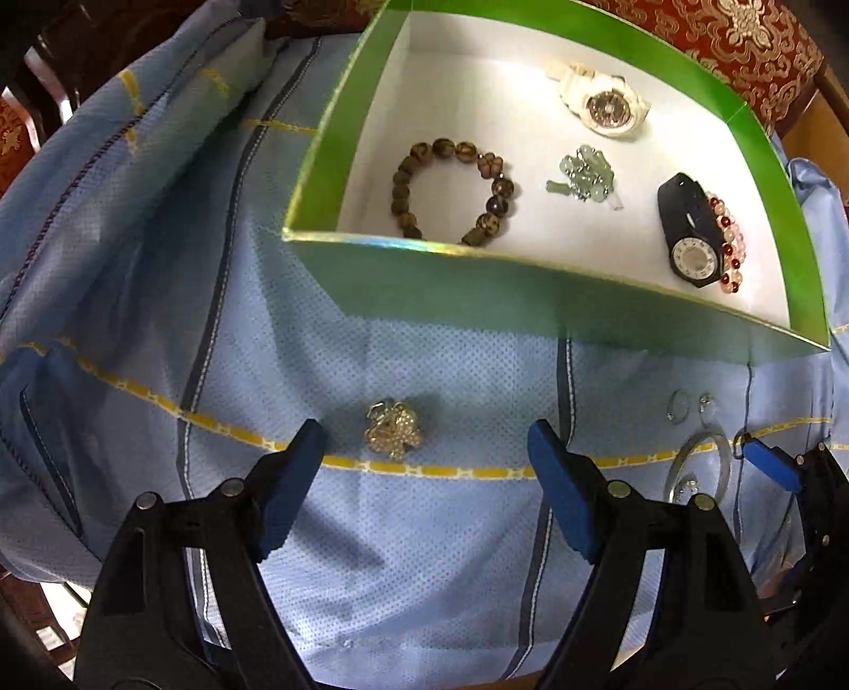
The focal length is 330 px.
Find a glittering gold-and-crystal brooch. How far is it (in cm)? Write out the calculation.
Pixel: (393, 436)
Opposite edges: (367, 427), (420, 432)
Span in the image = sqrt((420 - 367)**2 + (432 - 427)**2) = 53 px
True span ~ 2.0 cm
Distance from the camera = focal length * true span / span in the image = 330 * 2.0 / 53 = 12.5 cm
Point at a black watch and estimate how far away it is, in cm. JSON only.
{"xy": [690, 239], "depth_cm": 12.1}
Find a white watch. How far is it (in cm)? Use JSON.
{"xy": [605, 104], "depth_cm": 13.8}
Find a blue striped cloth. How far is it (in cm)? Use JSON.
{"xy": [425, 558], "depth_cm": 11.2}
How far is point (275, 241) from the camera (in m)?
0.13
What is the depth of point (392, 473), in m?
0.12
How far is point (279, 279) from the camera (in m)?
0.13
